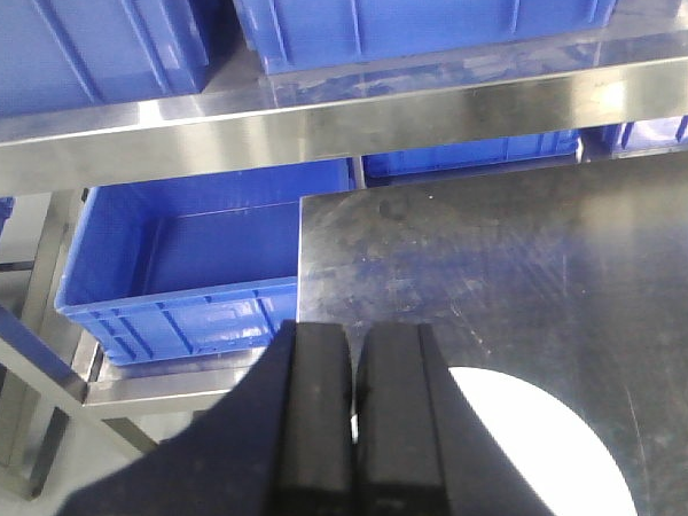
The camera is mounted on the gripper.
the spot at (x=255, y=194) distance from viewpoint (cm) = 110.3
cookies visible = False
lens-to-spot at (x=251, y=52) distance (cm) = 52.0
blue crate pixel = (x=179, y=268)
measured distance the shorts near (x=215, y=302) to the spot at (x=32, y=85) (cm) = Not found
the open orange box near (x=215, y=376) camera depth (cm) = Not in view
